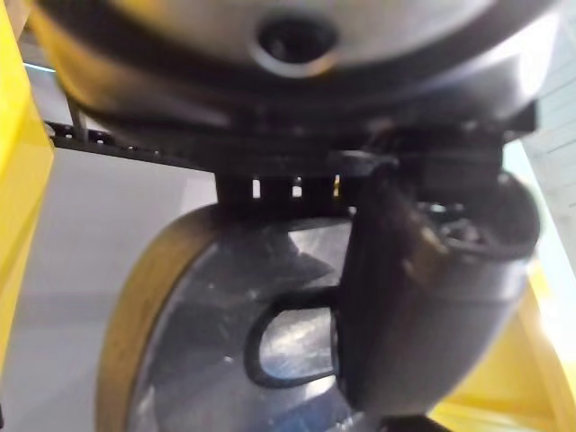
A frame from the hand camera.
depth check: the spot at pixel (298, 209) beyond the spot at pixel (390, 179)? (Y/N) Y
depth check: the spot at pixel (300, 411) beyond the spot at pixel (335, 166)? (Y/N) Y
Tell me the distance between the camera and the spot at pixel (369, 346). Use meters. 0.067
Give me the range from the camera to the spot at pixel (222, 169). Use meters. 0.063
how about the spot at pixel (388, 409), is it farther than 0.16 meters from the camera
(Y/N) N
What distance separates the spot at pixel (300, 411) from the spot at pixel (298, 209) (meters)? 0.071
